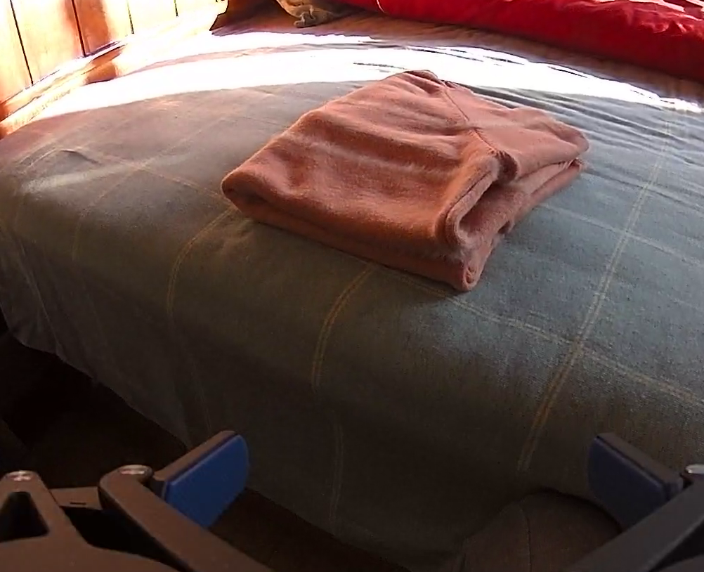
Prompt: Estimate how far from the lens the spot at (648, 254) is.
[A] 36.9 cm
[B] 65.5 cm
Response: A

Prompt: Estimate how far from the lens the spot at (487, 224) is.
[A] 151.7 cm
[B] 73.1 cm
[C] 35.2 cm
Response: C

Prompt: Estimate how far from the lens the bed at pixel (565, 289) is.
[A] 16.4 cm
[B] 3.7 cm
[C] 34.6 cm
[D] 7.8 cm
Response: C

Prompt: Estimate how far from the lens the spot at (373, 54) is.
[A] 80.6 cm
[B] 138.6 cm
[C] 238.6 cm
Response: A

